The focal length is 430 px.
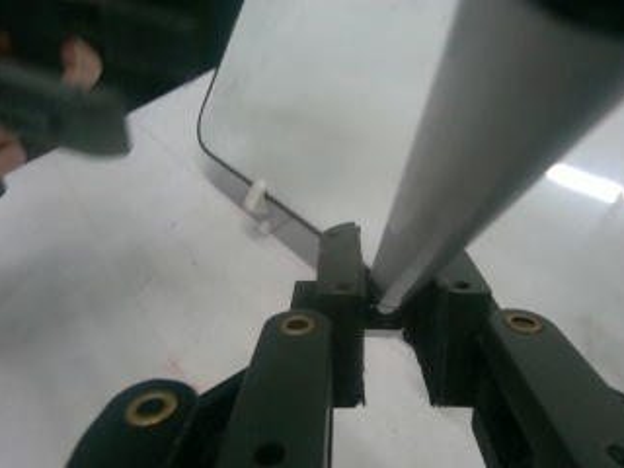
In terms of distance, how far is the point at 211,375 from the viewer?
9.28 inches

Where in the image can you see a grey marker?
[478,137]

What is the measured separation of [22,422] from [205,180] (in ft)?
0.682

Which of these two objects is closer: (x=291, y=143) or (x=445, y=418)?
(x=445, y=418)

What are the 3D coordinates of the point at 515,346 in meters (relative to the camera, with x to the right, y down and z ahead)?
(0.032, 0.018, 0.064)

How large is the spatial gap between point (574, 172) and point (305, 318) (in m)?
0.133

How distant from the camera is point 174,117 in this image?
0.476m

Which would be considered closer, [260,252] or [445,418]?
[445,418]

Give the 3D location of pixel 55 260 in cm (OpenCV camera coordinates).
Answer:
(-19.9, 2.0, 34.6)

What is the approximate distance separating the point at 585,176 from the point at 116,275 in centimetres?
29.8

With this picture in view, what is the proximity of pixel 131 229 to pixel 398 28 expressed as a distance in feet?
0.827

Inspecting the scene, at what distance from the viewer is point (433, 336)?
0.265 ft

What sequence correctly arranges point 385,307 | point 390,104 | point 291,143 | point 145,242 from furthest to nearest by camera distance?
point 145,242, point 291,143, point 390,104, point 385,307

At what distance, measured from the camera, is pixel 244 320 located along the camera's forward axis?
0.255 metres

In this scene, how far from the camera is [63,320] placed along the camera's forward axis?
0.297m

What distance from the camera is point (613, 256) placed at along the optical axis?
0.140 metres

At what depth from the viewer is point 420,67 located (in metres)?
0.211

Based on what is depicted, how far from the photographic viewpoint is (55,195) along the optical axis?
41.7 cm
